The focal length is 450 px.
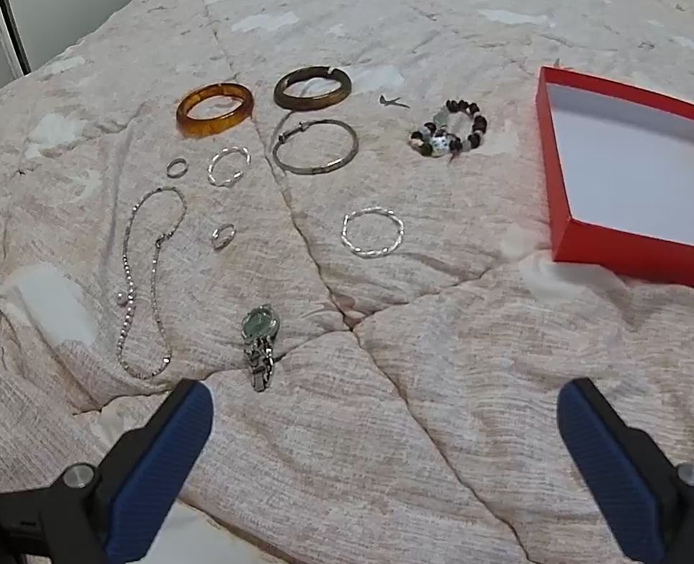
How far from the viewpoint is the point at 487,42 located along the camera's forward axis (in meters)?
0.466

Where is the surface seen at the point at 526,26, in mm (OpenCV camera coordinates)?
(247, -358, 511)

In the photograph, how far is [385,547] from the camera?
159 millimetres

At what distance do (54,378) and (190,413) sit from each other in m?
0.209

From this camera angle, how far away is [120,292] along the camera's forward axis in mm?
278

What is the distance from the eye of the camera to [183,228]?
0.312 meters

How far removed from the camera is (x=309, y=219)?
0.963 feet

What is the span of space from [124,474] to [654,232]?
329mm

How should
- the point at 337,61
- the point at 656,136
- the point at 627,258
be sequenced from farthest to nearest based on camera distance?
the point at 337,61 > the point at 656,136 > the point at 627,258

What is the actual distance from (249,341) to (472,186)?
179 millimetres

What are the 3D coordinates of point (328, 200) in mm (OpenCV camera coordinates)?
(-13, -56, 301)

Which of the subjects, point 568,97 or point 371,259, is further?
point 568,97

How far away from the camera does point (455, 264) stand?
25.4 cm

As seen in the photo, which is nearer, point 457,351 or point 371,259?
point 457,351

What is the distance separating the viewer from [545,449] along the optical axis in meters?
0.176

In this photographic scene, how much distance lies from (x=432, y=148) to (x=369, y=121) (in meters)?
0.065

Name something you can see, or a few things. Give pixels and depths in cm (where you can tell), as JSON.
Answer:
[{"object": "dark bangle", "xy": [313, 88]}, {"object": "watch", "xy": [259, 341], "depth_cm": 24.6}, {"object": "empty red box", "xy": [565, 175]}, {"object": "beaded bracelet", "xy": [448, 129]}, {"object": "amber bangle", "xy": [216, 107]}, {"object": "thin silver bangle", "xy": [314, 146]}]

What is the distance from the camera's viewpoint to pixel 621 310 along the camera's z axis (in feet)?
0.713
